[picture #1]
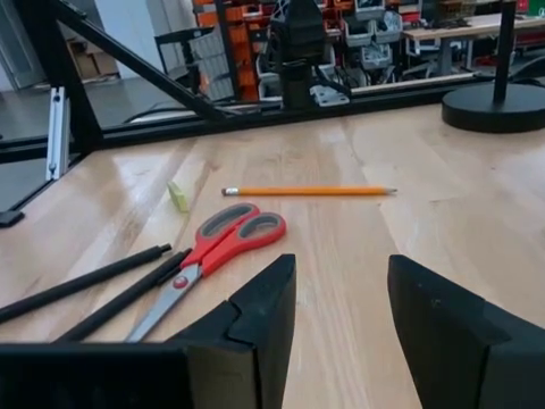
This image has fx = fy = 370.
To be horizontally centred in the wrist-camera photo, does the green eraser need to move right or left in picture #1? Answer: Right
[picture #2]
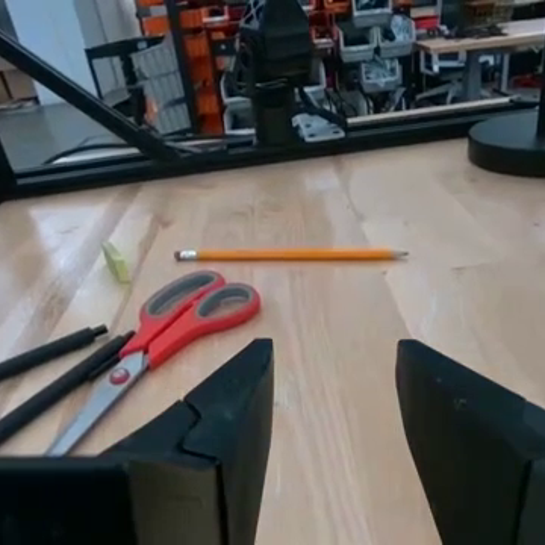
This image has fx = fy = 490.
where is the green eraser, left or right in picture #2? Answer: Left
